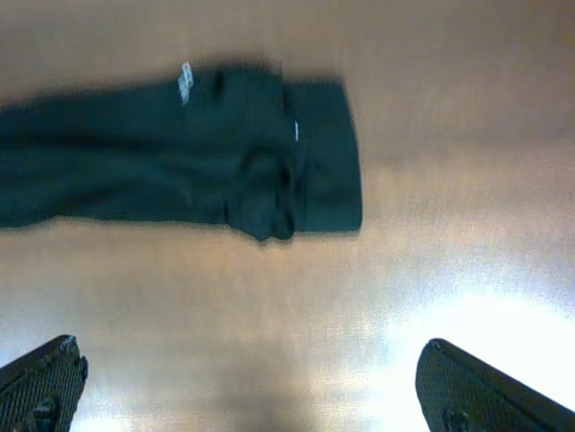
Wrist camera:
what is distance between point (412, 145) and point (149, 233)
(in inches) Digits only. 12.8
What's the depth of point (325, 63) in this frame in inches? Digits only. 18.2
Tell me if point (34, 25) is beyond 30 in from the camera. Reply YES or NO. NO
How far away from the viewer does point (322, 183) sit in inches? Digits only. 17.3
Give me the depth of point (149, 233). (in inches) Digits only. 18.3
Please give distance of point (200, 382) from point (325, 63). (in inches) Digits only. 15.9
I'd like the distance from the camera to point (200, 382). (in inches) Digits only. 17.8
